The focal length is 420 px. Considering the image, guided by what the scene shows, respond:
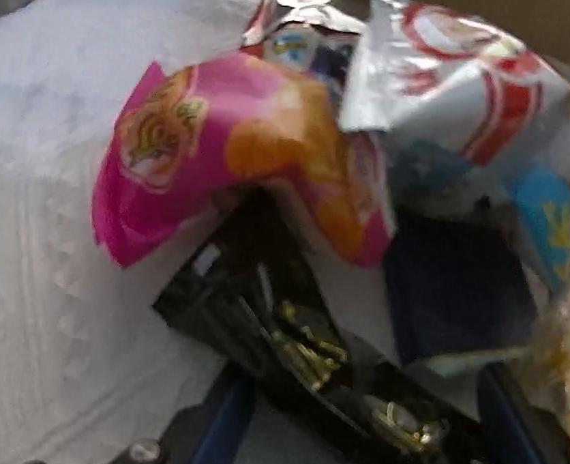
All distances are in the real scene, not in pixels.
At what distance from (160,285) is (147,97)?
0.06m

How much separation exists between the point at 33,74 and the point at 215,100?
0.16 m

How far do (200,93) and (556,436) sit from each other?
0.421 feet

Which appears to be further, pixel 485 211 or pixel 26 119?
pixel 26 119

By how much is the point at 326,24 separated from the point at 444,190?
115mm

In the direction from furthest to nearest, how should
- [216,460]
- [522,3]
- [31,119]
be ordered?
[522,3] > [31,119] > [216,460]

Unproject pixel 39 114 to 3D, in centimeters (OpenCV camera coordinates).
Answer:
(-12.5, -6.0, 18.0)

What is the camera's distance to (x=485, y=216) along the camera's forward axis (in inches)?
4.69

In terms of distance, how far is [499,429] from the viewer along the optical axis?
0.267 feet

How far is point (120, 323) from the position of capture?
5.07 inches

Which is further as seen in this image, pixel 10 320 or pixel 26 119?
pixel 26 119

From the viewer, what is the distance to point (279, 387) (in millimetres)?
99

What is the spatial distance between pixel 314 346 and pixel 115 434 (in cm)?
6.8

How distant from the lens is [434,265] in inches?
5.35

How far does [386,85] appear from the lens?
0.09 m

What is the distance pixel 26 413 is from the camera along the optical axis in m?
0.11

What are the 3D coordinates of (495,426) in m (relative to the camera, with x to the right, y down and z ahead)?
(0.050, 0.047, 0.084)

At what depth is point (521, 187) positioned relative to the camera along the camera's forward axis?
10.4 cm

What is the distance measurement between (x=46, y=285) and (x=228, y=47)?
16.1 centimetres

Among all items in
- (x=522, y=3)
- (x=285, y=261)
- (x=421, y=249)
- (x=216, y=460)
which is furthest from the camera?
(x=522, y=3)

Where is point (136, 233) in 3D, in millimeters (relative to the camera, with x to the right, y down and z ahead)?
(-43, 0, 116)

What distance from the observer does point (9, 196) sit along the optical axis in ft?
0.49

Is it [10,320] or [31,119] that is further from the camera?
[31,119]
